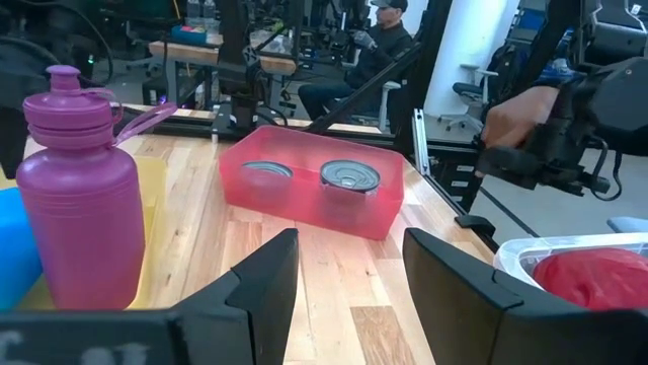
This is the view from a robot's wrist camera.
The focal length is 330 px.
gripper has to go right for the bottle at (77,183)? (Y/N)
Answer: N.
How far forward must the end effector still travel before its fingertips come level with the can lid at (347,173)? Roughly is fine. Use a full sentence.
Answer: Projected onto the approach axis, the distance from the fingertips to the can lid at (347,173) comes to 13 in.
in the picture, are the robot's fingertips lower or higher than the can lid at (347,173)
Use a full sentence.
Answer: In the picture, the robot's fingertips appear lower than the can lid at (347,173).
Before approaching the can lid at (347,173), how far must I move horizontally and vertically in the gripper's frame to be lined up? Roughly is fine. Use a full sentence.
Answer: Aligning the claw with the can lid at (347,173) in the tool frame takes 1 in right and 3 in down.
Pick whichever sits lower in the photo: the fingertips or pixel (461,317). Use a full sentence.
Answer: Pixel (461,317) is lower in the photo.
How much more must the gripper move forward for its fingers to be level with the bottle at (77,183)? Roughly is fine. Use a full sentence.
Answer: The forward offset of the bottle at (77,183) from the gripper's fingertips along the tool axis is 4 in.
